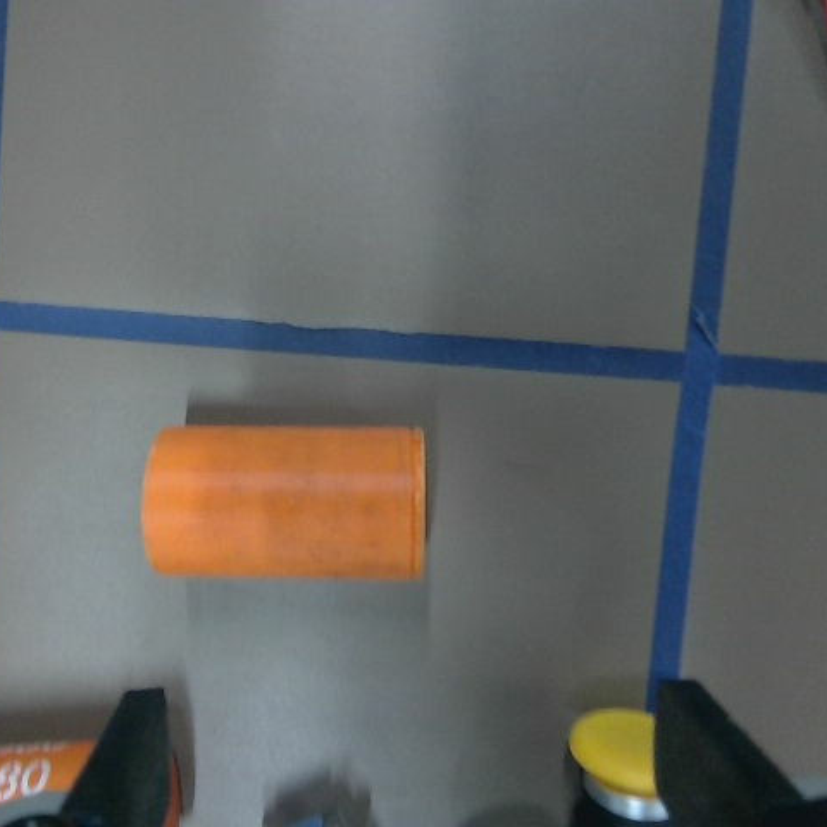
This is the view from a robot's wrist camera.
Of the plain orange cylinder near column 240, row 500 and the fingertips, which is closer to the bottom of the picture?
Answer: The fingertips are nearer the bottom of the picture than the plain orange cylinder near column 240, row 500.
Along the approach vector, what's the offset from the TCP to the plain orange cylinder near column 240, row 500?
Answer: Estimated 0.074m.
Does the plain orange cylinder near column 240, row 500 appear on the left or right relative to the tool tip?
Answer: Pretty sure it's left.
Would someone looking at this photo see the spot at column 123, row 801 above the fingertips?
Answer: No.
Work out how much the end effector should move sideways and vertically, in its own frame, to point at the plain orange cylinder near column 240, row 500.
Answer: Go 0.043m left and 0.025m up.
